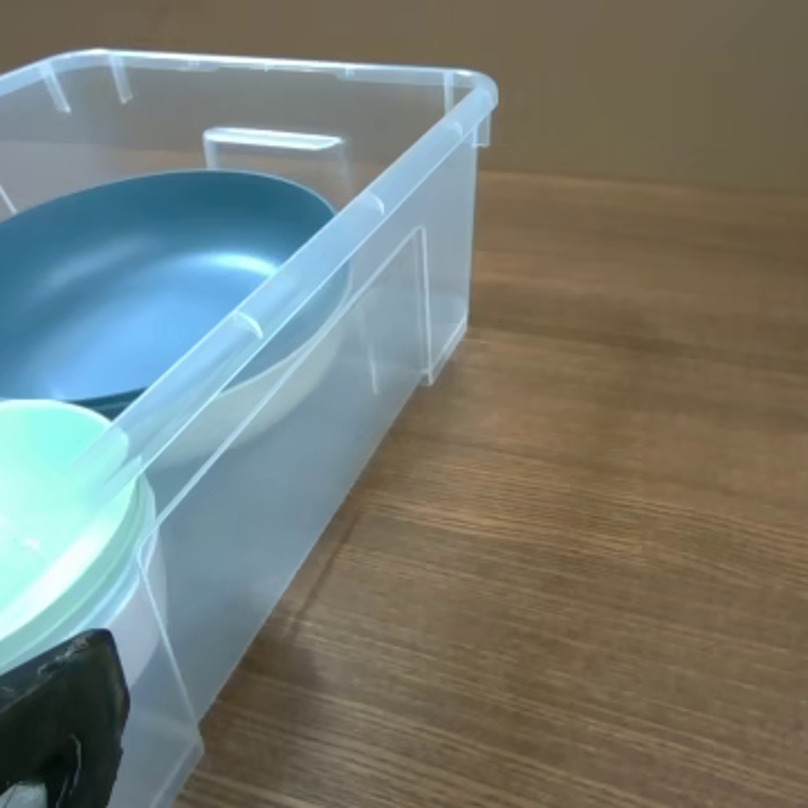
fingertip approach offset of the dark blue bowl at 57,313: 0.305 m
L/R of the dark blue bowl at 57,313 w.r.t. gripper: Left
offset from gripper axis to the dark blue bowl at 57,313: 0.239 m left, 0.049 m down
